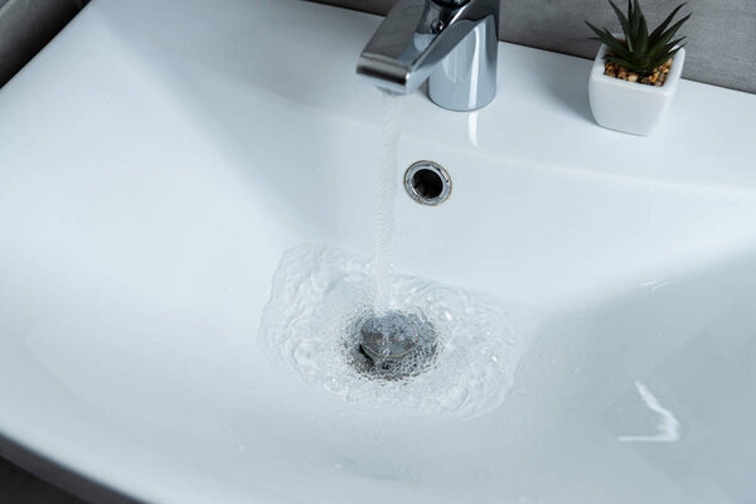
The image puts the drain cover at pixel (393, 344) at a depth of 980 mm.
The camera's distance to the point at (526, 85) comes out to 1017 mm.
In this image, the depth of the white ceramic pot at pixel (630, 97) is roughly 942 mm.
